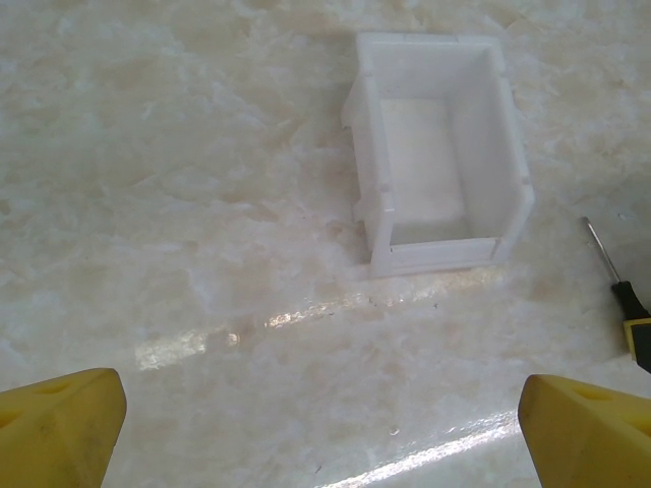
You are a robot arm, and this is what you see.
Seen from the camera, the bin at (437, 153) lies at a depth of 38.0 cm.
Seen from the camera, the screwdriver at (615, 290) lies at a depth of 37.7 cm.
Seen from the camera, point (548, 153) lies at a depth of 40.1 cm.
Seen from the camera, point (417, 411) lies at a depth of 33.2 cm.
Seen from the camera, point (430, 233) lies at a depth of 36.4 cm.
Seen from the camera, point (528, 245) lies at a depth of 37.8 cm.
